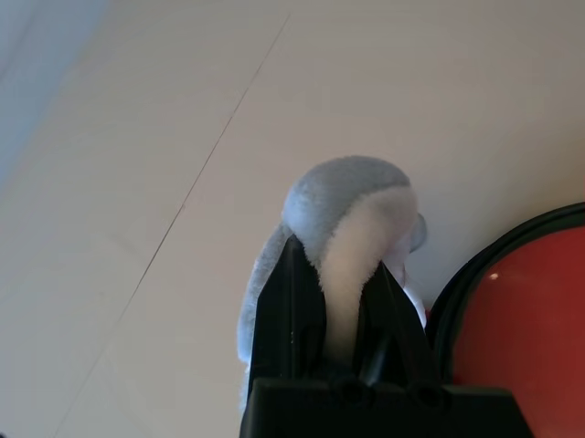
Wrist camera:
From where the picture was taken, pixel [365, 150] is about 9.8 inches away.
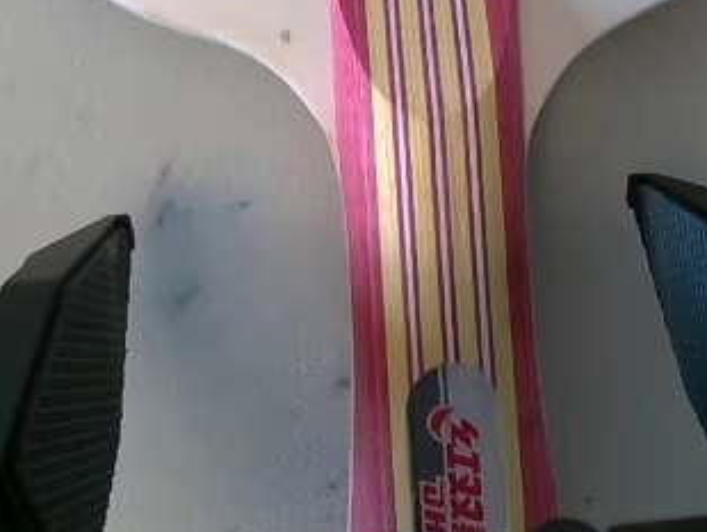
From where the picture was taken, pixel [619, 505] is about 6.2 inches away.
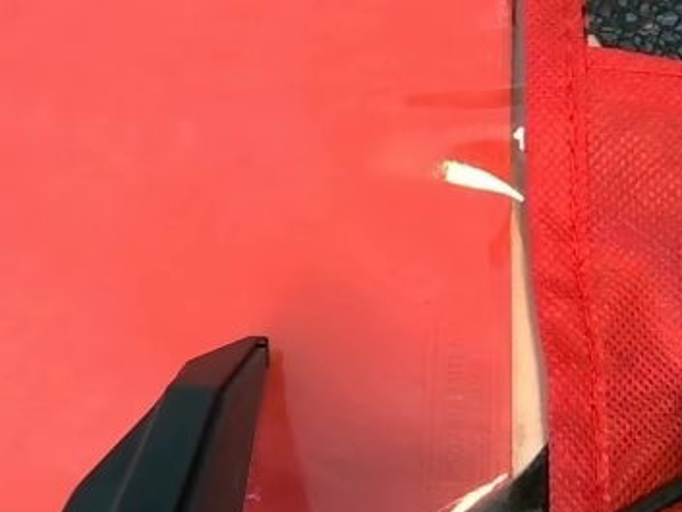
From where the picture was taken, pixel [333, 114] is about 6.7 inches away.
